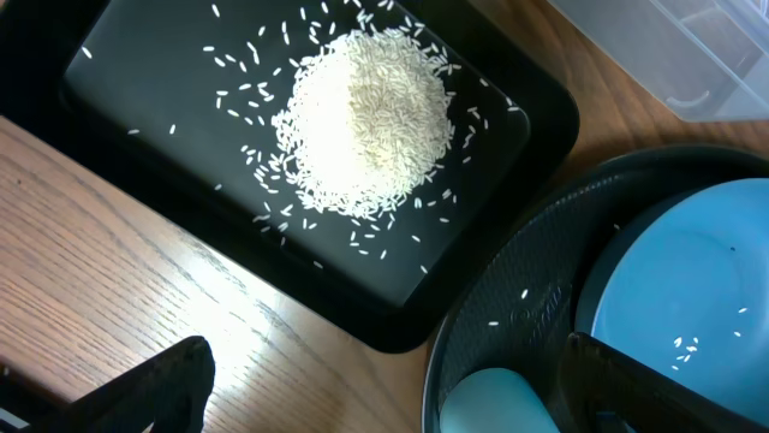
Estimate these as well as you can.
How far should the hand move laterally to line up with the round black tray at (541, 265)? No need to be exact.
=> The left/right gap between the gripper fingers and the round black tray at (541, 265) measures 11 cm to the right.
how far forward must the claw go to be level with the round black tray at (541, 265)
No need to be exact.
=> Moving straight along its axis, the tool tip reaches the level of the round black tray at (541, 265) after 16 cm.
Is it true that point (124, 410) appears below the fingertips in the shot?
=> Yes.
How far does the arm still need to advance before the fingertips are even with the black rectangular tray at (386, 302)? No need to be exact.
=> Moving straight along its axis, the tool tip reaches the level of the black rectangular tray at (386, 302) after 14 cm.
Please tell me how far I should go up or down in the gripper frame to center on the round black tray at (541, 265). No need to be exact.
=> The up/down move of the end effector in its own frame that lines it up with the round black tray at (541, 265) is 8 cm down.
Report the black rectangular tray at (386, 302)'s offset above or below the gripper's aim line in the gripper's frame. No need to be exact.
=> The TCP, moving up or down in gripper coordinates to center on the black rectangular tray at (386, 302), needs to go 10 cm down.
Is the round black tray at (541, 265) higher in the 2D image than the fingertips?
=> Yes.
